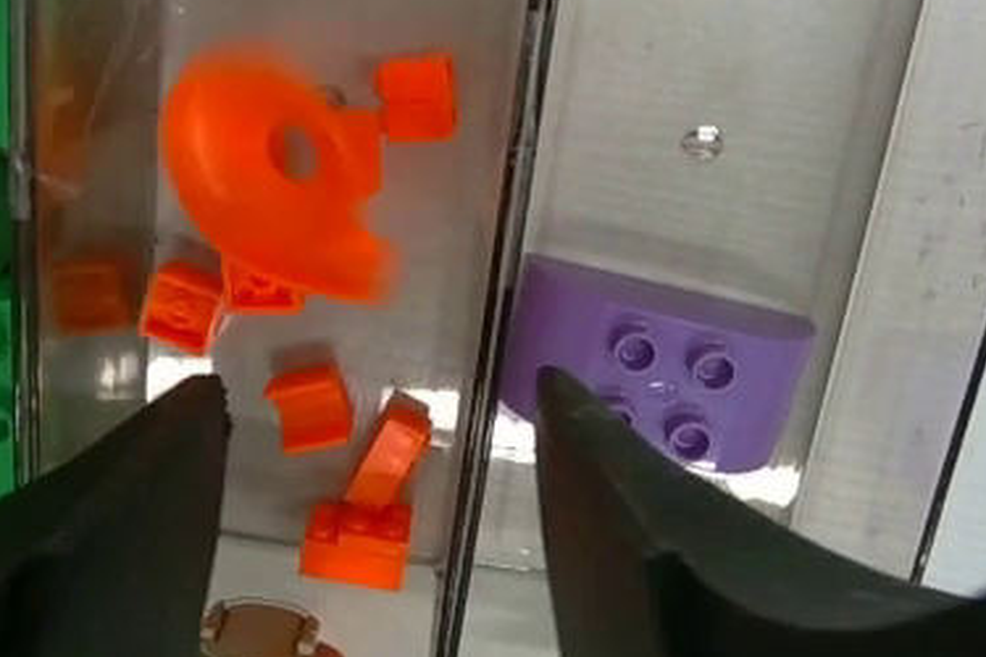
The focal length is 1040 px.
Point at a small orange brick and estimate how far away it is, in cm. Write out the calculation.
Pixel: (185, 298)
Endpoints: (170, 343), (198, 269)
Apparent size = sqrt((198 - 170)^2 + (343 - 269)^2) = 79 px
Real size: about 1.8 cm
Depth = focal length * real size / apparent size = 1040 * 1.8 / 79 = 23.7 cm
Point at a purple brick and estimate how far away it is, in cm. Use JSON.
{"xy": [700, 369], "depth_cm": 20.8}
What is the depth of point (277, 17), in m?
0.214
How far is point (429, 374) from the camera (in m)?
0.236
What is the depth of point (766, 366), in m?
0.208
